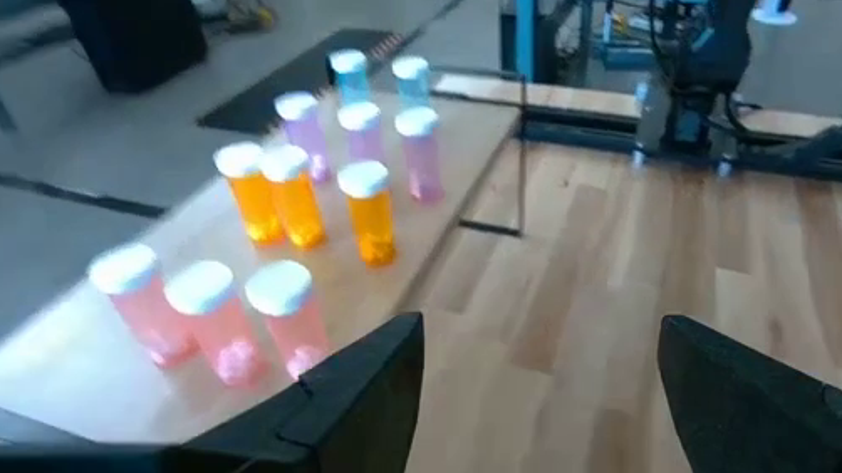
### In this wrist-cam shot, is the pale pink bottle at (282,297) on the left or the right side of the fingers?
left

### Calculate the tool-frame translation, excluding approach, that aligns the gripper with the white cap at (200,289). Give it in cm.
left by 14.2 cm, down by 4.2 cm

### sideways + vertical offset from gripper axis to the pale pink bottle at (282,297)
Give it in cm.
left by 10.5 cm, down by 4.5 cm

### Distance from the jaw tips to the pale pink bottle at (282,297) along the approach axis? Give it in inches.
4.5 in

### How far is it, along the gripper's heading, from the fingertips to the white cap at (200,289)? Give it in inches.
4.6 in

